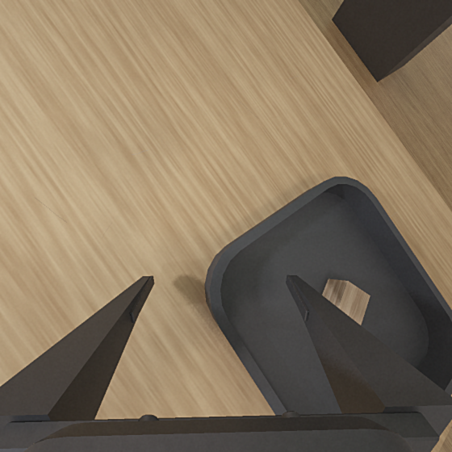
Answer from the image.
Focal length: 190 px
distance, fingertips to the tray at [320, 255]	102 mm
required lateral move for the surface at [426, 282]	Right
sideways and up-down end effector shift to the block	Right by 99 mm, then down by 27 mm
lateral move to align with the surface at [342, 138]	Right by 136 mm
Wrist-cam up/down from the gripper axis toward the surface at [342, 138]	Up
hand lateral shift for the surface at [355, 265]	Right by 129 mm
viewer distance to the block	153 mm
